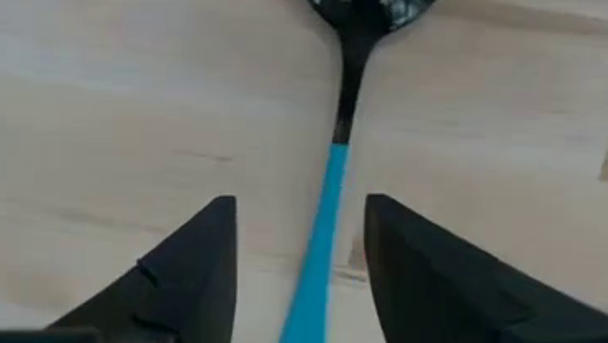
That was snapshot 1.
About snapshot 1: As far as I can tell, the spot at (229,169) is 17.3 cm from the camera.
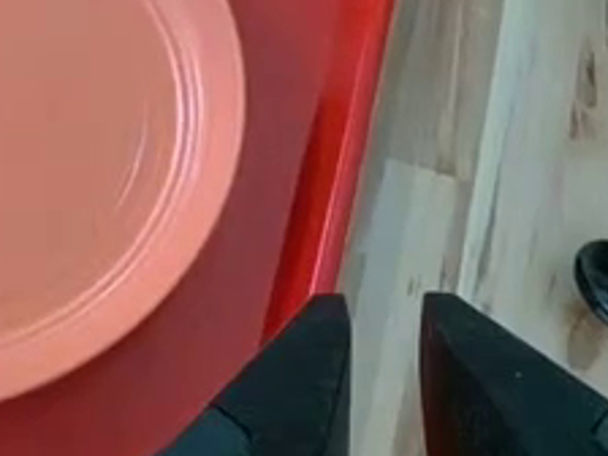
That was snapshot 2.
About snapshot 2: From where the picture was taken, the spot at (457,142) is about 42.6 cm away.
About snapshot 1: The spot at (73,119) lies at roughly 16.9 cm from the camera.
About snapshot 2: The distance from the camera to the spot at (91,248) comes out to 36.0 cm.
